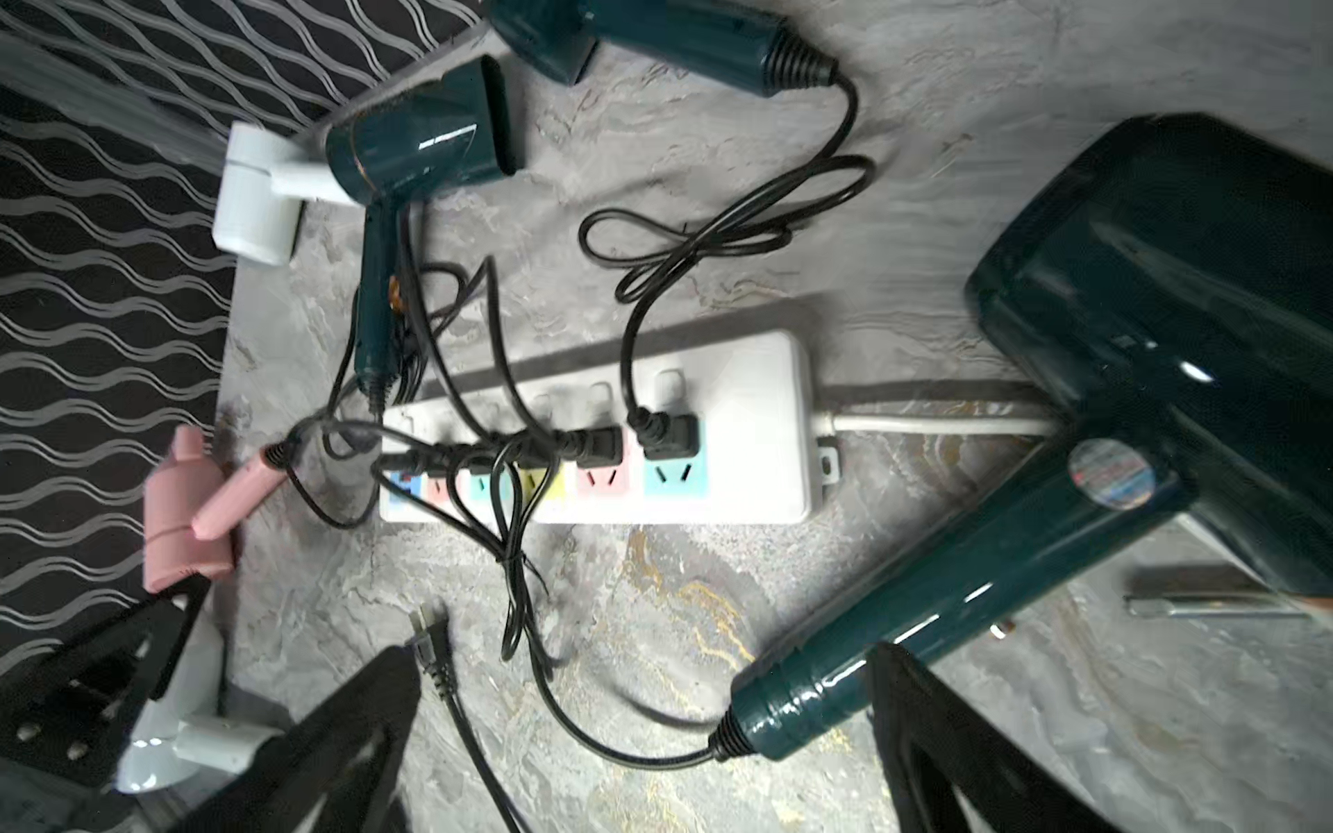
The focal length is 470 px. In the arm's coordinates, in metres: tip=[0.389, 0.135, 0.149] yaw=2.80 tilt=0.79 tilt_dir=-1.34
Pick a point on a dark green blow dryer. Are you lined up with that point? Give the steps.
Dark green blow dryer: pixel (1150, 290)
Going straight down, the gripper lands at: (802, 579)
Error right in the picture ~ 0.106 m
Error up in the picture ~ 0.086 m
Picture right, in the arm's axes = (cos(yaw), sin(yaw)) = (cos(2.80), sin(2.80)) = (-0.942, 0.335)
Picture up, in the arm's axes = (-sin(yaw), cos(yaw)) = (-0.335, -0.942)
Move = error right * picture right + error up * picture up = 0.106 * (-0.942, 0.335) + 0.086 * (-0.335, -0.942) = (-0.129, -0.046) m
Target = tip + move = (0.389, 0.135) + (-0.129, -0.046) = (0.260, 0.089) m
Length of the move = sqrt((-0.129)**2 + (-0.046)**2) = 0.137 m
Lined up (within 0.02 m)? 0.137 >= 0.02, so no
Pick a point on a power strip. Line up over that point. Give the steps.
Power strip: pixel (752, 478)
Going straight down, the gripper lands at: (802, 579)
Error right in the picture ~ -0.013 m
Error up in the picture ~ 0.041 m
Picture right, in the arm's axes = (cos(yaw), sin(yaw)) = (cos(2.80), sin(2.80)) = (-0.942, 0.335)
Picture up, in the arm's axes = (-sin(yaw), cos(yaw)) = (-0.335, -0.942)
Move = error right * picture right + error up * picture up = -0.013 * (-0.942, 0.335) + 0.041 * (-0.335, -0.942) = (-0.001, -0.043) m
Target = tip + move = (0.389, 0.135) + (-0.001, -0.043) = (0.388, 0.092) m
Length of the move = sqrt((-0.001)**2 + (-0.043)**2) = 0.043 m
Lined up before moving (within 0.02 m)? 0.043 >= 0.02, so no
